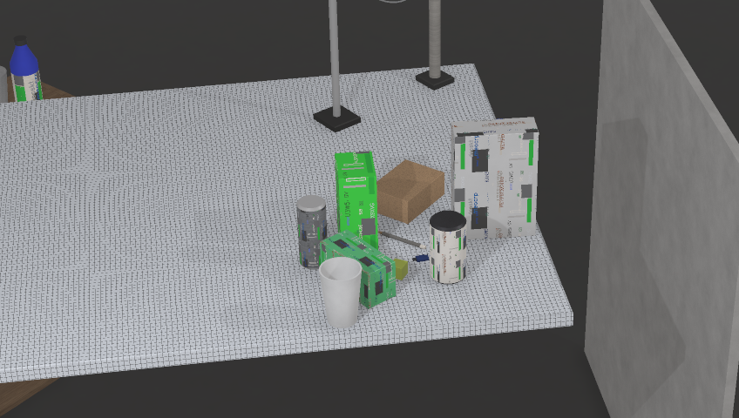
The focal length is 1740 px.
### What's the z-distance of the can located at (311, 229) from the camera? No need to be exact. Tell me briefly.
The can located at (311, 229) sits about 3.1 m away.

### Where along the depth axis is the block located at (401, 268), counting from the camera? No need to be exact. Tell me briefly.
Close to 3.1 m.

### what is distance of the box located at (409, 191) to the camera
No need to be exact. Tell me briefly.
Depth: 3.3 m.

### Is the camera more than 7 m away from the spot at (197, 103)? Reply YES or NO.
NO

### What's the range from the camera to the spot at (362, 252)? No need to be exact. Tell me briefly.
3.1 m from the camera.

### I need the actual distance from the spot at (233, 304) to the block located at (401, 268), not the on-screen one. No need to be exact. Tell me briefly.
Around 0.3 m.

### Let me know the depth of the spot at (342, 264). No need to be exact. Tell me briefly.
3.0 m, roughly.

